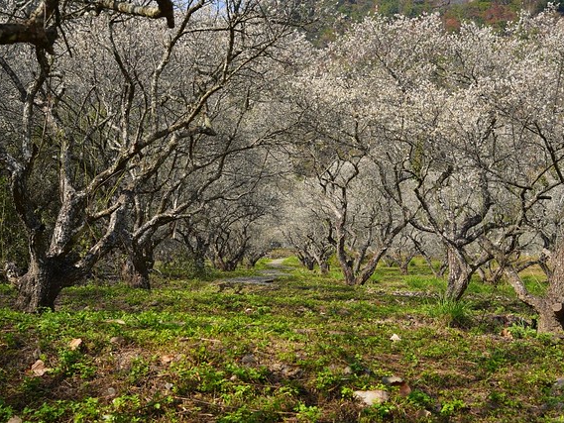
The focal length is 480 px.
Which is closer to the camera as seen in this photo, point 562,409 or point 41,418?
point 41,418

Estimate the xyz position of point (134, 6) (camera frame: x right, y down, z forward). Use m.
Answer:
(-1.51, -2.10, 4.88)

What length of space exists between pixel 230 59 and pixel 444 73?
13.9 m

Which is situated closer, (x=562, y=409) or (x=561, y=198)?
(x=562, y=409)

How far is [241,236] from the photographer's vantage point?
147 ft

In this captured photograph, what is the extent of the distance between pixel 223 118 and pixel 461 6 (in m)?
45.3

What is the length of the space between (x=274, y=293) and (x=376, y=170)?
1859 centimetres

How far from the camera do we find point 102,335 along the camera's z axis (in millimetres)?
6259

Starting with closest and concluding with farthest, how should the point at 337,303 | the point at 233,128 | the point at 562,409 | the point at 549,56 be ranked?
1. the point at 562,409
2. the point at 337,303
3. the point at 549,56
4. the point at 233,128

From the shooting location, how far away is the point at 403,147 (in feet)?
64.6

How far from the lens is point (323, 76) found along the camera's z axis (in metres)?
23.2

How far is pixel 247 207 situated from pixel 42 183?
1803cm

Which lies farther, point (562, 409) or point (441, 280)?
point (441, 280)

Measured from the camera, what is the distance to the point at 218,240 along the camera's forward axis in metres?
44.8

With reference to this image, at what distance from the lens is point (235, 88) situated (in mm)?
17283

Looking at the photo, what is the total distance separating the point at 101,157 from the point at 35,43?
42.5 ft

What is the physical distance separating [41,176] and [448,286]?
14.5 meters

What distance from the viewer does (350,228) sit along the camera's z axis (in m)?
39.0

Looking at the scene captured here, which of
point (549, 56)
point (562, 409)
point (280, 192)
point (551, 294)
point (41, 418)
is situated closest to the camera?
point (41, 418)

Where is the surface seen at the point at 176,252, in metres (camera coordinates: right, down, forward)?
(-7.13, 2.76, 32.36)

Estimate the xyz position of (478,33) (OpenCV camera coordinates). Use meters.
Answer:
(8.96, -8.15, 22.06)

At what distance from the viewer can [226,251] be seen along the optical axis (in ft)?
174

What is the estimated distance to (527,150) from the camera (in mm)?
17161
